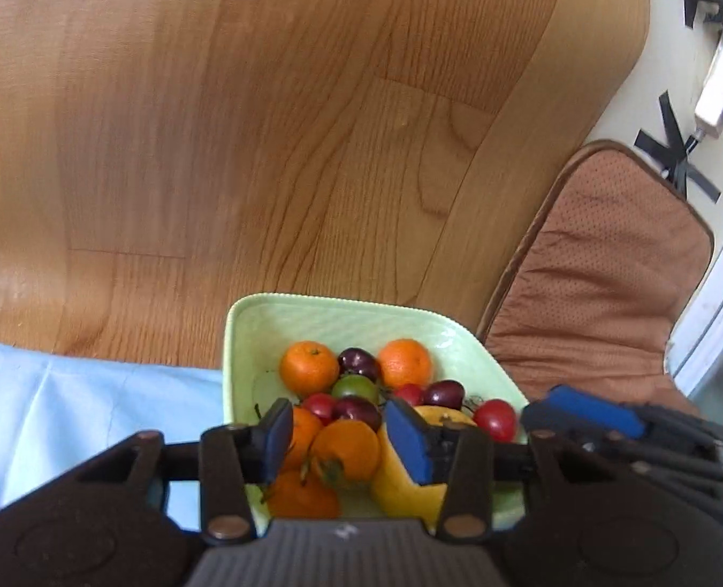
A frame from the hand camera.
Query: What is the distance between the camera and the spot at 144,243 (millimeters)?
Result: approximately 233 mm
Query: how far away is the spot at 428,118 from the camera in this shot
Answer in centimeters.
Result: approximately 22.7 cm
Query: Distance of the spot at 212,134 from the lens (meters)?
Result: approximately 0.202 m
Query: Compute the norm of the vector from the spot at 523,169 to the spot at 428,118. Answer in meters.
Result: approximately 0.090 m
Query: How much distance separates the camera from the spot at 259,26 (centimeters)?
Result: approximately 16.8 cm
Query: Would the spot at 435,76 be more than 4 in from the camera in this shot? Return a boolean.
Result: true
